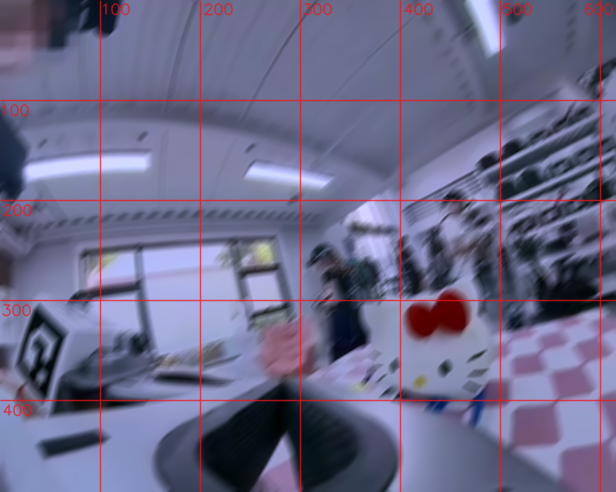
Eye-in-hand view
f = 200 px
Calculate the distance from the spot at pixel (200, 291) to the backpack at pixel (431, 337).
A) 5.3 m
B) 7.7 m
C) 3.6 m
C
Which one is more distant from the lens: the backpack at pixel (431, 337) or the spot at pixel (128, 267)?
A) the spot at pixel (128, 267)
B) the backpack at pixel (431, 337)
A
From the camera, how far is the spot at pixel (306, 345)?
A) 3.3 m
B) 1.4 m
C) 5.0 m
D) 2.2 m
D
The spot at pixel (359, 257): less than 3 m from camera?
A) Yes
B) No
B
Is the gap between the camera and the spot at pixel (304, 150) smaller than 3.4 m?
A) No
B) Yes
B
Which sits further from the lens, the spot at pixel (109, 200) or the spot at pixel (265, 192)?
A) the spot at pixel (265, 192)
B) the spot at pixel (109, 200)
A
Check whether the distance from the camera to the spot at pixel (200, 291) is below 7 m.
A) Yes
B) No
A
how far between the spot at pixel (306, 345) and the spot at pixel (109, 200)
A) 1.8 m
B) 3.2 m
B
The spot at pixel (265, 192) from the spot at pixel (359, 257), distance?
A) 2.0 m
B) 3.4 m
B
